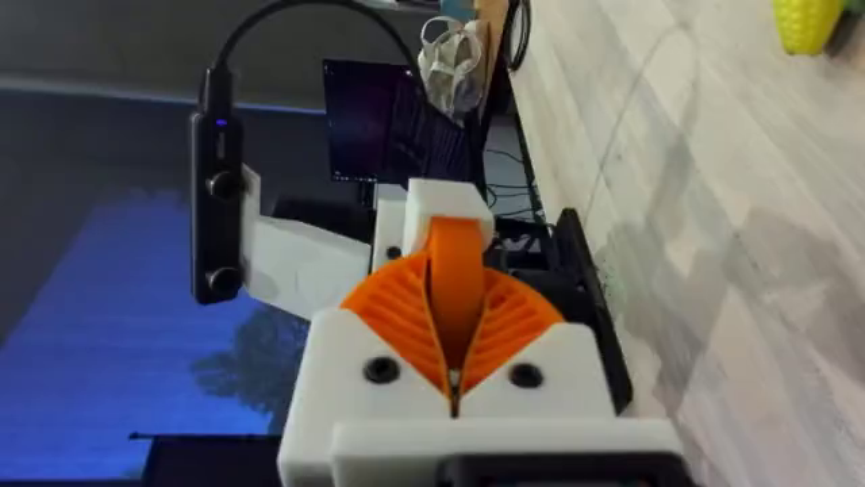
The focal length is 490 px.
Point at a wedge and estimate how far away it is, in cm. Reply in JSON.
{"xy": [457, 264], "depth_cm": 17.5}
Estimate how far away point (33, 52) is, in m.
2.939
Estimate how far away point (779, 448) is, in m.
0.232
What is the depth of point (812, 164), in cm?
22.4
